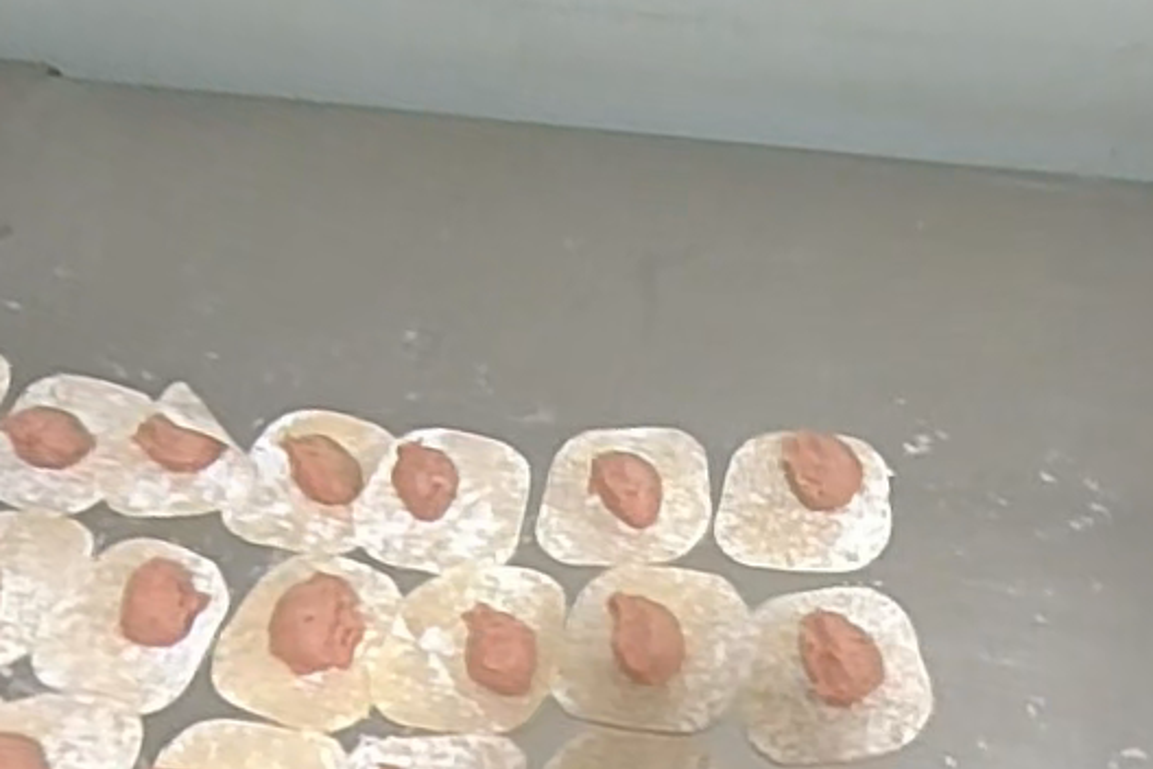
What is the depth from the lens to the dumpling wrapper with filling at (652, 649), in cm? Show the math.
Edge pixels: (559, 650), (751, 649)
True size across the line of sight ~ 8.2 cm
Apparent size = sqrt((751 - 559)**2 + (650 - 649)**2) = 192 px
Focal length ~ 1240 px
Depth = focal length * true size / apparent size = 1240 * 8.2 / 192 = 53.0 cm
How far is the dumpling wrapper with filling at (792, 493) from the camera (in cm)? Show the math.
Edge pixels: (713, 518), (892, 516)
True size across the line of sight ~ 8.4 cm
Apparent size = sqrt((892 - 713)**2 + (518 - 516)**2) = 179 px
Depth = focal length * true size / apparent size = 1240 * 8.4 / 179 = 58.2 cm
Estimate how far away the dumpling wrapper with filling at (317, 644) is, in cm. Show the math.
Edge pixels: (337, 555), (289, 727)
True size across the line of sight ~ 7.8 cm
Apparent size = sqrt((337 - 289)**2 + (727 - 555)**2) = 179 px
Depth = focal length * true size / apparent size = 1240 * 7.8 / 179 = 54.0 cm
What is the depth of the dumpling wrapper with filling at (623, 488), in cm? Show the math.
Edge pixels: (539, 506), (712, 505)
True size across the line of sight ~ 8.2 cm
Apparent size = sqrt((712 - 539)**2 + (506 - 505)**2) = 173 px
Depth = focal length * true size / apparent size = 1240 * 8.2 / 173 = 58.8 cm
